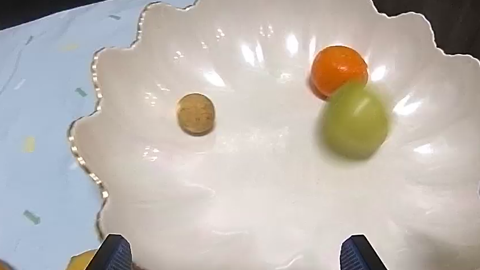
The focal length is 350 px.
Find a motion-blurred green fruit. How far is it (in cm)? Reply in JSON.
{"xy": [355, 121], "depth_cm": 21.0}
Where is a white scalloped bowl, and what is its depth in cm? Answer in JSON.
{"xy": [286, 217], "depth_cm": 21.0}
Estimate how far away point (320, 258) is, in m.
0.194
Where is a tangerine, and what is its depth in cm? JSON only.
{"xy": [338, 69], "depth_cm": 25.1}
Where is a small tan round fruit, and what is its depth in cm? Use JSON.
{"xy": [196, 113], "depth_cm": 23.0}
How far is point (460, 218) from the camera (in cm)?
19.1
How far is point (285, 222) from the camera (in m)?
0.208
